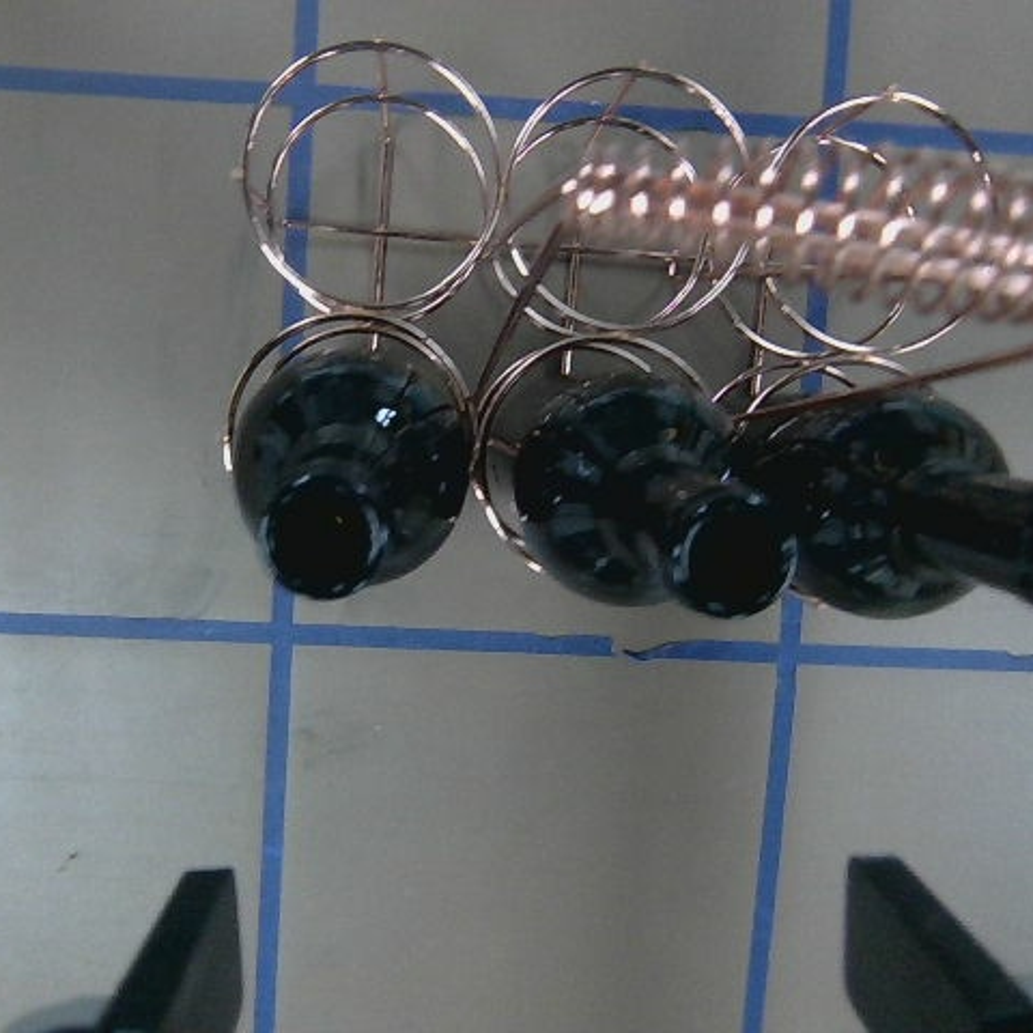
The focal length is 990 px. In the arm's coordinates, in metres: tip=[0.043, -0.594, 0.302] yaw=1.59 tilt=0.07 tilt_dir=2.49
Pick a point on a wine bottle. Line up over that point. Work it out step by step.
Wine bottle: pixel (381, 420)
Where the gripper would land: (462, 616)
Gap right in the picture ≈ -0.028 m
Gap up in the picture ≈ 0.082 m
Picture right, in the arm's axes = (cos(yaw), sin(yaw)) = (cos(1.59), sin(1.59)) = (-0.019, 1.000)
Picture up, in the arm's axes = (-sin(yaw), cos(yaw)) = (-1.000, -0.019)
Move = gap right * picture right + gap up * picture up = -0.028 * (-0.019, 1.000) + 0.082 * (-1.000, -0.019) = (-0.081, -0.030) m
New position = tip + move = (0.043, -0.594) + (-0.081, -0.030) = (-0.038, -0.624) m
Length of the move = sqrt((-0.081)^2 + (-0.030)^2) = 0.086 m
Lined up already (within 0.02 m)? 0.086 >= 0.02, so no
